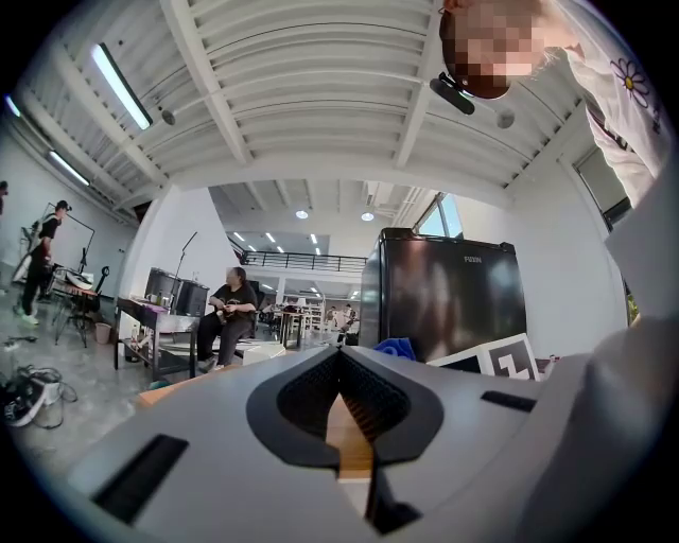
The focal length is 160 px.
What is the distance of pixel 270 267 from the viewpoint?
5.828 metres

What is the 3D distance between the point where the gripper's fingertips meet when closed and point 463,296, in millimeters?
303

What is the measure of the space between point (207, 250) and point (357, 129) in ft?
13.111

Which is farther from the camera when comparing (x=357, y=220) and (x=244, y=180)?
(x=357, y=220)

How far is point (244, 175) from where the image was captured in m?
1.752

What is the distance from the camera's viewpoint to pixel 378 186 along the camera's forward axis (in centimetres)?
478.1

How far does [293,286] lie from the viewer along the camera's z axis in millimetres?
5840

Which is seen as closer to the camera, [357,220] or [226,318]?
[226,318]

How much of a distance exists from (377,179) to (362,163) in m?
0.264

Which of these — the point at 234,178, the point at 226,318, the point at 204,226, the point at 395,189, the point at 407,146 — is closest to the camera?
the point at 407,146

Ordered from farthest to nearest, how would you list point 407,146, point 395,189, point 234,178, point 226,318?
point 395,189
point 234,178
point 226,318
point 407,146

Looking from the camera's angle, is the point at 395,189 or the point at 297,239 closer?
the point at 395,189

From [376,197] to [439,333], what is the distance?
580.1cm

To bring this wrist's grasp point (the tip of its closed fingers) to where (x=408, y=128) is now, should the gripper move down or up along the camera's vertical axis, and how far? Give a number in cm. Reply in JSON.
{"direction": "up", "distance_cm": 139.1}

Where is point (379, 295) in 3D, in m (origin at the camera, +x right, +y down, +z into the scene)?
(0.085, 0.056, 0.326)

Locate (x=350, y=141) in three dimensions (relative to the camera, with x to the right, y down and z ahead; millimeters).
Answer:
(142, -1480, 1580)

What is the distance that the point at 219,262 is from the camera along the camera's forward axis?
12.393ft

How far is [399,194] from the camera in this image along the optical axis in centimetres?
501.5

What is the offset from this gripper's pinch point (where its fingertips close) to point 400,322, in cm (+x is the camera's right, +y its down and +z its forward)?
(10.6, 4.7, 16.7)

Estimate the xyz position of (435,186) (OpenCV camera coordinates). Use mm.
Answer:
(1250, -1065, 1752)

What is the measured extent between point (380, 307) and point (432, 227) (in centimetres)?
549.2

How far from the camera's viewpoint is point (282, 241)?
592.5 cm

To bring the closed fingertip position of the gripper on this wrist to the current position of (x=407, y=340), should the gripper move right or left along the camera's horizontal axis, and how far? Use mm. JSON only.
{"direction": "right", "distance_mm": 108}

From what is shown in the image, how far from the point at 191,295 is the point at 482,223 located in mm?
5958

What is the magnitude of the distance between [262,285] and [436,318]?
21.296 feet

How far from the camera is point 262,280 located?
5912 millimetres

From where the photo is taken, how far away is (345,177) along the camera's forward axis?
1807 millimetres
